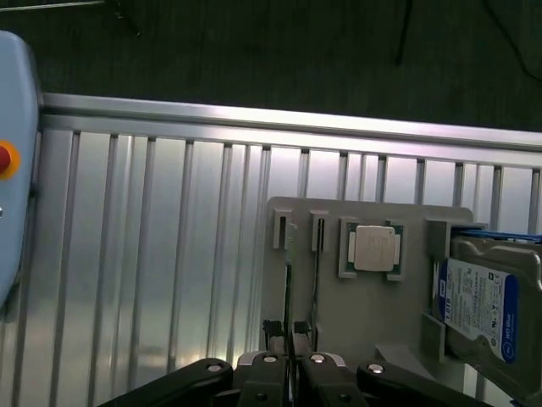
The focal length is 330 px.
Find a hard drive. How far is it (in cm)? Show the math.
Pixel: (488, 284)
Edges: (486, 238), (486, 377)
Apparent size = 377 - 238 = 139 px
Real size: about 10.0 cm
Depth = focal length * real size / apparent size = 330 * 10.0 / 139 = 23.7 cm
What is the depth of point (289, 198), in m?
0.335
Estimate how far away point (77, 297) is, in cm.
34.3
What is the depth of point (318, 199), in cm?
33.4
